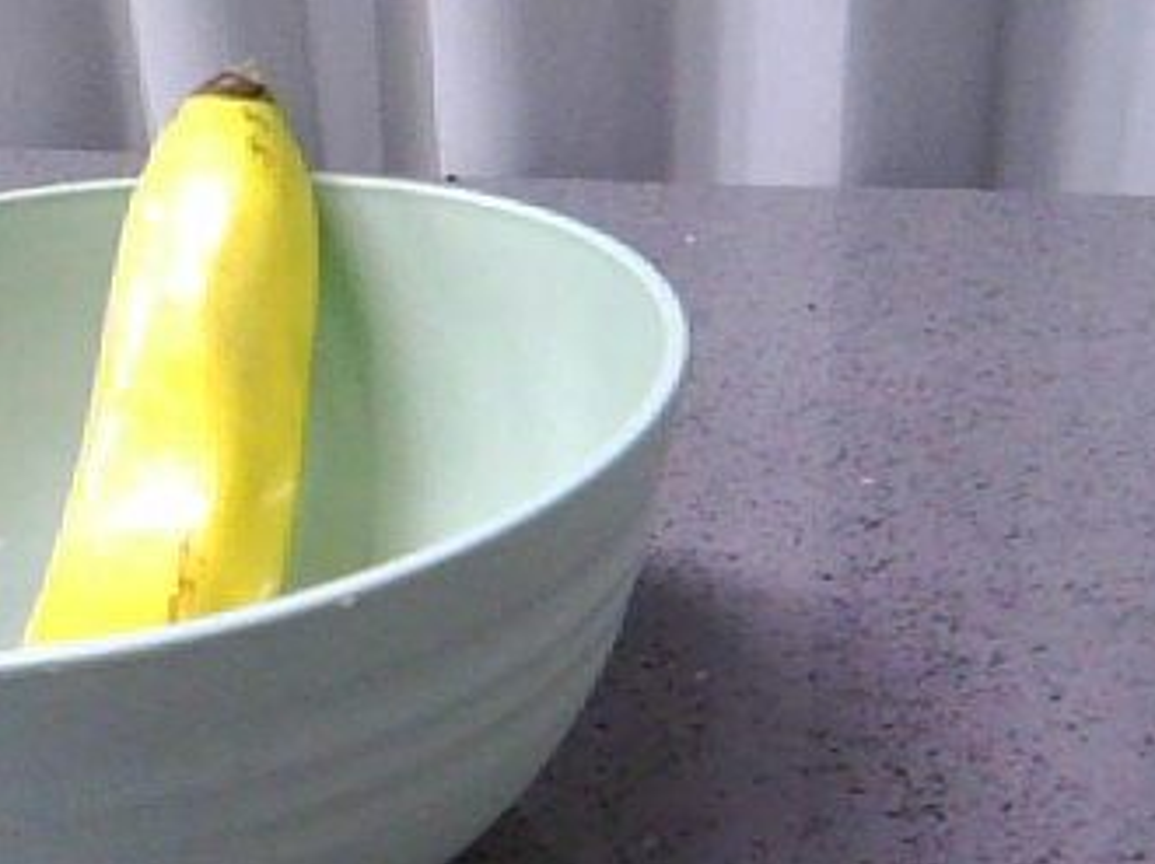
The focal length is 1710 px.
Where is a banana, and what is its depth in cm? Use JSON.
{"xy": [176, 529], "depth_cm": 30.4}
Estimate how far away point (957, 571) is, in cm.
38.9
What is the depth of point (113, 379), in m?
0.320
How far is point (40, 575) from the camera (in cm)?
35.9
